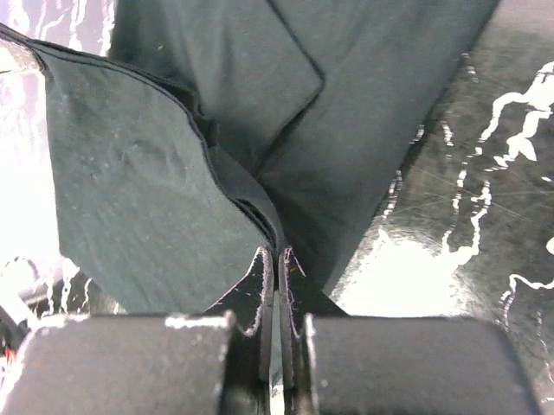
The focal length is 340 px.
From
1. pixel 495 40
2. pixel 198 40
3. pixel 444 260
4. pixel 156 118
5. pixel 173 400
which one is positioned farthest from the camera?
pixel 198 40

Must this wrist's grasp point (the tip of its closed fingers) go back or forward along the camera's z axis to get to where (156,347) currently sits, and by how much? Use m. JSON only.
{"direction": "back", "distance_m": 0.117}

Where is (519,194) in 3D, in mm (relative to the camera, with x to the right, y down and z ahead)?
(119, -8, 167)

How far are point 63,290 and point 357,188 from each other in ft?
1.305

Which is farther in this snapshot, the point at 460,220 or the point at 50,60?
the point at 50,60

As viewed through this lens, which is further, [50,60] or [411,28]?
[50,60]

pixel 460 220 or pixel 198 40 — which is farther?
pixel 198 40

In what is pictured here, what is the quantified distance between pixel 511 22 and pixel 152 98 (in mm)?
195

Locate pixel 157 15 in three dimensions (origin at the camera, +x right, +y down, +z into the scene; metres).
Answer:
(-0.094, -0.150, 0.256)

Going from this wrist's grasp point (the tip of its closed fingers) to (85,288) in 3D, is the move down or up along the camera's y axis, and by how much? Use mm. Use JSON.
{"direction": "down", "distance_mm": 70}

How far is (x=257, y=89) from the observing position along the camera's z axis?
0.222 meters

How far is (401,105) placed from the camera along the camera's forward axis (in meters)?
0.188

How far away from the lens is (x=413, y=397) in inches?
1.16

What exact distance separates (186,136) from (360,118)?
0.103 metres

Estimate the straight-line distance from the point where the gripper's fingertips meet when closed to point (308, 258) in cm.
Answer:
7.3

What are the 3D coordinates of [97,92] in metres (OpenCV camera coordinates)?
(-0.121, -0.078, 0.222)

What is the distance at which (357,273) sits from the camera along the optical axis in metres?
0.218

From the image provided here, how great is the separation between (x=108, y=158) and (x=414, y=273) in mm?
222

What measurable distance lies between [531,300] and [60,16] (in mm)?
447

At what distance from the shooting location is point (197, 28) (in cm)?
23.5

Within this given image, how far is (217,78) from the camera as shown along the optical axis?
231mm

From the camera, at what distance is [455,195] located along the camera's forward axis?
182 millimetres

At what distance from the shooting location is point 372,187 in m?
0.202

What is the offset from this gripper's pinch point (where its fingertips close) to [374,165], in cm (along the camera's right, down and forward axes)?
(5.7, -4.6, 4.9)

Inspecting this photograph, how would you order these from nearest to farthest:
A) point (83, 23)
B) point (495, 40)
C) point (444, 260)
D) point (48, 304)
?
point (495, 40) < point (444, 260) < point (83, 23) < point (48, 304)

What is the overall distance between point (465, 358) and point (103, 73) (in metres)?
0.243

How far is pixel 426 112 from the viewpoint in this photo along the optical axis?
0.598 ft
